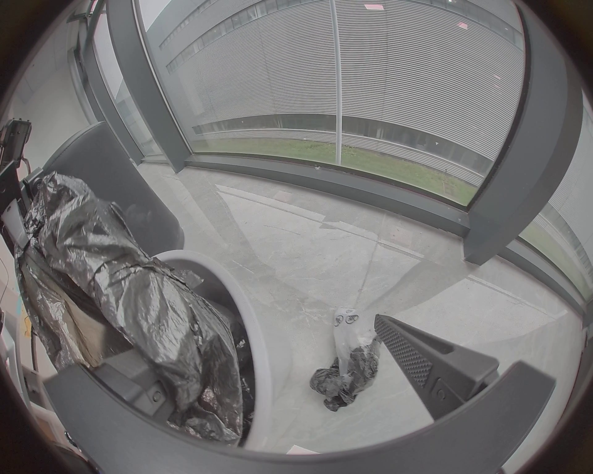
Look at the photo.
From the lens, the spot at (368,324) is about 226 mm away.
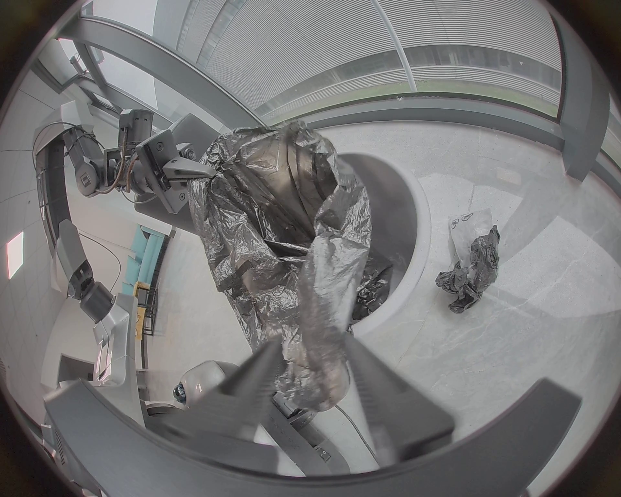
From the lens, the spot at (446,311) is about 249 mm away.
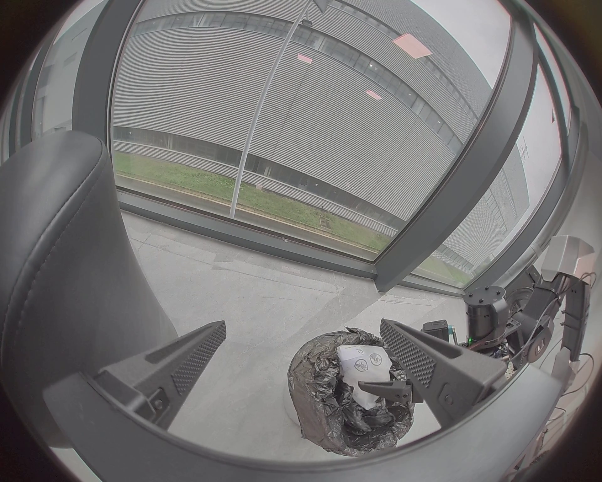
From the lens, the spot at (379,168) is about 518 mm away.
